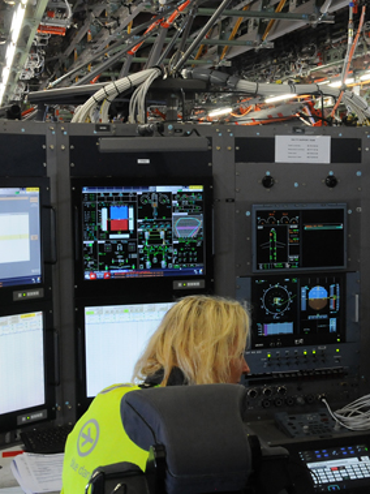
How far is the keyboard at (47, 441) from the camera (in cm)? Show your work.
Edges: (20, 434), (72, 429)
True size ≈ 21.2 cm
Size in the image = √((72 - 20)² + (434 - 429)²) = 52 px
Focal length ≈ 680 px
Depth = focal length · true size / size in the image = 680 · 21.2 / 52 = 277.2 cm
